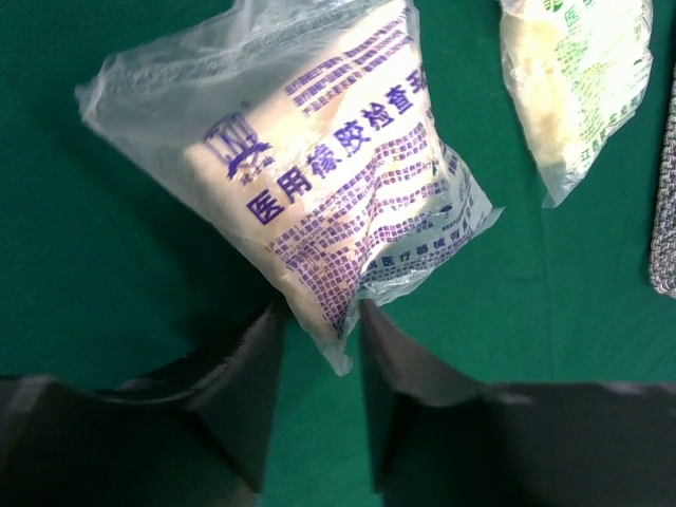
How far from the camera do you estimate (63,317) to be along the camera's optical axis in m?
0.114

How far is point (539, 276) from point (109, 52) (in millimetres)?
231

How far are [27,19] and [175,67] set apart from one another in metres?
0.032

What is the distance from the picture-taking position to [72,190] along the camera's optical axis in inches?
4.19

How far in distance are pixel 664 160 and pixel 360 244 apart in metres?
0.267

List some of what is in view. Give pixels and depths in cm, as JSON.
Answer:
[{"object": "purple-printed packet", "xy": [338, 180], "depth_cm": 10.7}]

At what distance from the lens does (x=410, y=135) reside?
11.5 cm

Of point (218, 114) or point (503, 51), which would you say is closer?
point (218, 114)

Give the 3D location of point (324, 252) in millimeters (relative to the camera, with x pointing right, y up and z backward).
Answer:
(-3, 1, -114)

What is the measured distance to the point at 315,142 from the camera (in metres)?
0.103

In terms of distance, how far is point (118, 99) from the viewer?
0.329 feet

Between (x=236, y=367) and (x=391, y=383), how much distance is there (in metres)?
0.033

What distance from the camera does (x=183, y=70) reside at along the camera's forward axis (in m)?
0.103

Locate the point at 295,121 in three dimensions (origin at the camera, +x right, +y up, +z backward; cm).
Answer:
(-1.0, 3.4, -10.2)

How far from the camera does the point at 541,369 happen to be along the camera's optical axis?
275 mm

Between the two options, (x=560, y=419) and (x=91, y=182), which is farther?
(x=91, y=182)

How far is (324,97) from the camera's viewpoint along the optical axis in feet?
0.342
